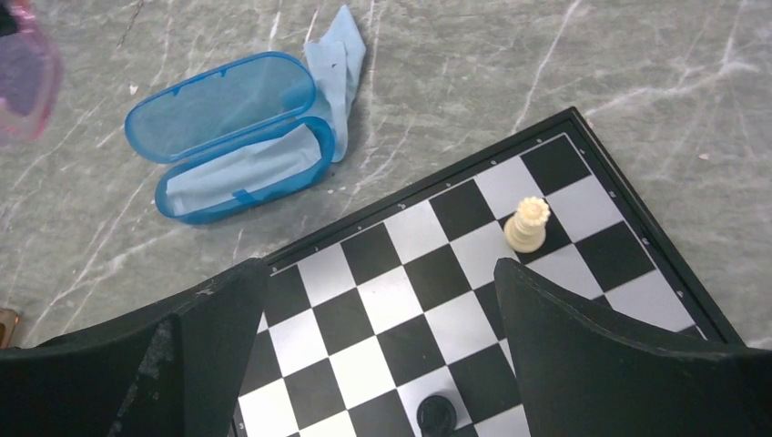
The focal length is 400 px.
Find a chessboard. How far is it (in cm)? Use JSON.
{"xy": [381, 336], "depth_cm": 26.2}
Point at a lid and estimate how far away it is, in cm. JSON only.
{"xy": [256, 91], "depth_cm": 31.8}
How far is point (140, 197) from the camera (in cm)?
36.6
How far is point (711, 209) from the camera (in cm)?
26.1
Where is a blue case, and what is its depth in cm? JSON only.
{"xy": [237, 106], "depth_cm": 32.8}
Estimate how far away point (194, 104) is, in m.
0.31
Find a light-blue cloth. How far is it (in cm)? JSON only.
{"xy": [336, 54], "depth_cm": 35.0}
